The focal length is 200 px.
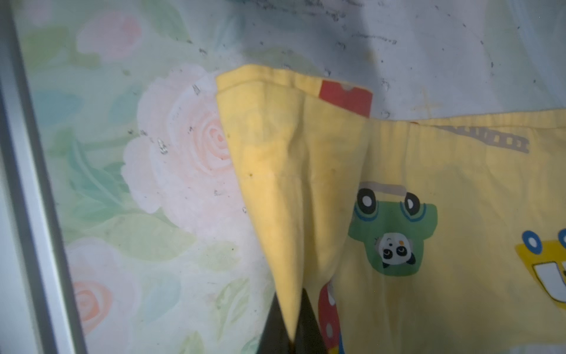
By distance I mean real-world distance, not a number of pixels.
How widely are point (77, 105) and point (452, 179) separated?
11.51 inches

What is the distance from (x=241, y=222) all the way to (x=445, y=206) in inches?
6.66

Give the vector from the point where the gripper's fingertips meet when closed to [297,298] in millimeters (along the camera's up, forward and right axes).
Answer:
(8, -17, 4)

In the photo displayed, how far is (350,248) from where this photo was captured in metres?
0.145

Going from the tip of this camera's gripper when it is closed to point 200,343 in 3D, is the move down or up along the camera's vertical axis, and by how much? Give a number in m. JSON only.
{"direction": "down", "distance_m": 0.055}

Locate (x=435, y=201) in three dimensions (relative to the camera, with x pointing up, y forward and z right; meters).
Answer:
(-0.015, 0.166, 0.126)

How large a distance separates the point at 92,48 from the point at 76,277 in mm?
146

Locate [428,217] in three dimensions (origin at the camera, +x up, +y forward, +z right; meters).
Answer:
(-0.027, 0.164, 0.119)

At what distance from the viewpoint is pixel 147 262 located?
137mm

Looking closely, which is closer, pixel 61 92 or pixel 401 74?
pixel 61 92

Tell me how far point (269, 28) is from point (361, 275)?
0.626 feet

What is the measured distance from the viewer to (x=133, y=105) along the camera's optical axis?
0.141 metres

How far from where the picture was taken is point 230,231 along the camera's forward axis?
145mm

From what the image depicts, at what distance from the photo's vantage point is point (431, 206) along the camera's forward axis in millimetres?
165

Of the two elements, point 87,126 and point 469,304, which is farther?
point 469,304

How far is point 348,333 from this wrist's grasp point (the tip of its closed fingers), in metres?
0.074

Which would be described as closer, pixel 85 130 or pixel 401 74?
pixel 85 130

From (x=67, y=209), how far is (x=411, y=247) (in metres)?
0.248

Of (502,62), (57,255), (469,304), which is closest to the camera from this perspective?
(57,255)

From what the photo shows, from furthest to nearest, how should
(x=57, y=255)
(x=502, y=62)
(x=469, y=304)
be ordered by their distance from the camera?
(x=502, y=62), (x=469, y=304), (x=57, y=255)

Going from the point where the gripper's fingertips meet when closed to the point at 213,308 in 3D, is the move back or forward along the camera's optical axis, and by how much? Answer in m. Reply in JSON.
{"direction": "forward", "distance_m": 0.046}

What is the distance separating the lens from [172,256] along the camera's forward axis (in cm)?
13.9

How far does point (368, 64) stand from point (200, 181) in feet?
0.538

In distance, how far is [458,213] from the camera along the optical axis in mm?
169

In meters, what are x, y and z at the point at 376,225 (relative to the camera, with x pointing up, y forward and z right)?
(-0.031, 0.154, 0.071)

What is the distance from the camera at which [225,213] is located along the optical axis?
0.145 meters

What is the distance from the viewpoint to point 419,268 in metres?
0.157
